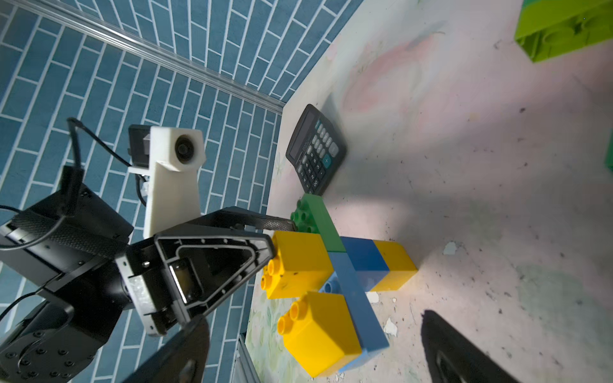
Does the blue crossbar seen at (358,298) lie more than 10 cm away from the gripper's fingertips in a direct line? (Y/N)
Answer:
N
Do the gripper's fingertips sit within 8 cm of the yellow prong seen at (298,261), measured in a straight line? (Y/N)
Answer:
Y
